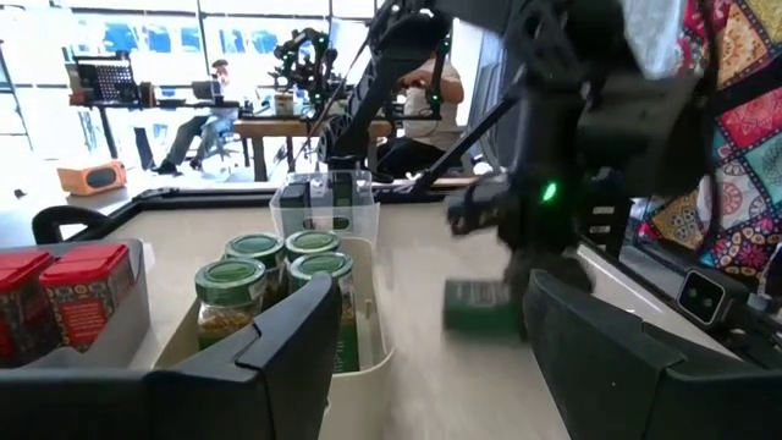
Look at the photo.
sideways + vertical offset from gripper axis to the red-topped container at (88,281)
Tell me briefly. Go 25.4 cm left and 9.2 cm down.
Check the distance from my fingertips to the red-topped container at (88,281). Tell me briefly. 32.5 cm in a straight line.
